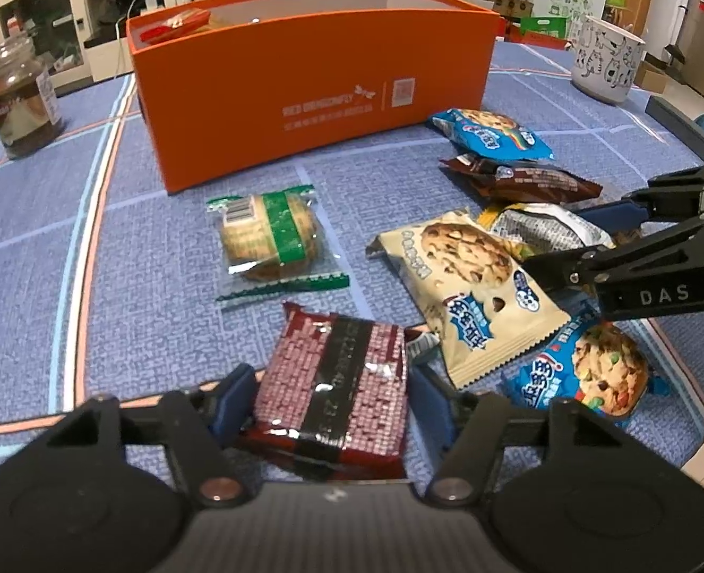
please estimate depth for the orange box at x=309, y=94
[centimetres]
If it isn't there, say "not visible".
24.2

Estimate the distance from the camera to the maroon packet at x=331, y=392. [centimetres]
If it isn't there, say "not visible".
13.5

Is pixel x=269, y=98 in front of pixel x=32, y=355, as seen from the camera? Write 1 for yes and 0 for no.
0

